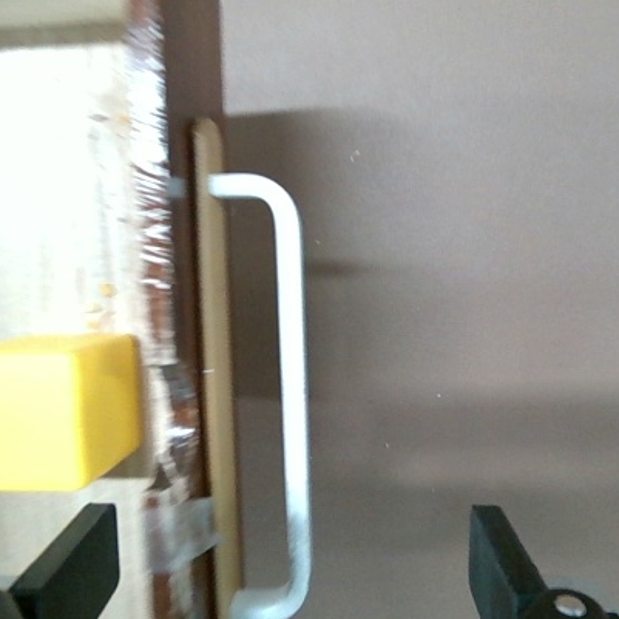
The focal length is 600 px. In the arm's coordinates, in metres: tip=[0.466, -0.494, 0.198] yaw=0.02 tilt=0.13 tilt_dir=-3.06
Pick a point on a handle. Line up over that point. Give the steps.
Handle: at (292, 383)
Going straight down, the gripper lands at: (358, 367)
Gap right in the image ~ -0.010 m
Gap up in the image ~ 0.025 m, after correcting for the viewing angle (in raw pixels, the point is below the landing spot)
Image right, in the arm's axes = (cos(yaw), sin(yaw)) = (cos(0.02), sin(0.02)) = (1.000, 0.020)
Image up, in the arm's axes = (-sin(yaw), cos(yaw)) = (-0.020, 1.000)
Move = gap right * image right + gap up * image up = -0.010 * (1.000, 0.020) + 0.025 * (-0.020, 1.000) = (-0.011, 0.025) m
Target = tip + move = (0.466, -0.494) + (-0.011, 0.025) = (0.455, -0.469) m
Distance to move = sqrt((-0.011)**2 + 0.025**2) = 0.027 m
Lined up already (within 0.02 m)? 0.027 >= 0.02, so no
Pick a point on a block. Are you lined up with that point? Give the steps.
Block: at (42, 411)
Going straight down, the gripper lands at: (358, 367)
Gap right in the image ~ -0.095 m
Gap up in the image ~ 0.021 m, after correcting for the viewing angle (in raw pixels, the point is below the landing spot)
Image right, in the arm's axes = (cos(yaw), sin(yaw)) = (cos(0.02), sin(0.02)) = (1.000, 0.020)
Image up, in the arm's axes = (-sin(yaw), cos(yaw)) = (-0.020, 1.000)
Move = gap right * image right + gap up * image up = -0.095 * (1.000, 0.020) + 0.021 * (-0.020, 1.000) = (-0.095, 0.019) m
Target = tip + move = (0.466, -0.494) + (-0.095, 0.019) = (0.371, -0.475) m
Distance to move = sqrt((-0.095)**2 + 0.019**2) = 0.097 m
Lined up (within 0.02 m)? 0.097 >= 0.02, so no
